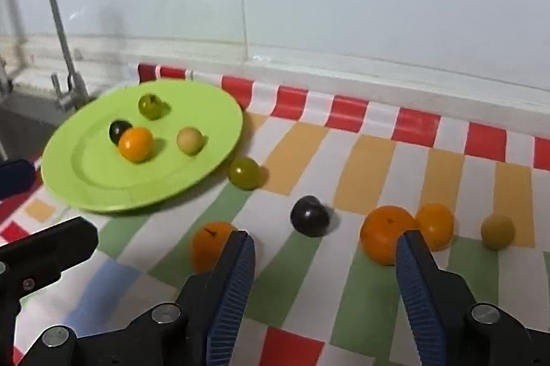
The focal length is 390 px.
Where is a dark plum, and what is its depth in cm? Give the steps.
Position in the image: (310, 216)
Edge pixels: (296, 203), (325, 233)
Apparent size = sqrt((325 - 296)**2 + (233 - 203)**2) = 42 px
Real size ~ 3.1 cm
Distance from the camera = focal length * real size / apparent size = 390 * 3.1 / 42 = 28.8 cm
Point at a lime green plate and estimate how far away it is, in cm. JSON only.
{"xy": [93, 169], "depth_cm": 33.7}
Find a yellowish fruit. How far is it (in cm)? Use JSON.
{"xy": [497, 230], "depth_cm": 26.5}
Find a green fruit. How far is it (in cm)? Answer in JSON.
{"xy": [245, 173], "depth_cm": 31.9}
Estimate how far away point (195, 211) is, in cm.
30.5
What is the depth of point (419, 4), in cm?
35.6
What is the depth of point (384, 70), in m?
0.405
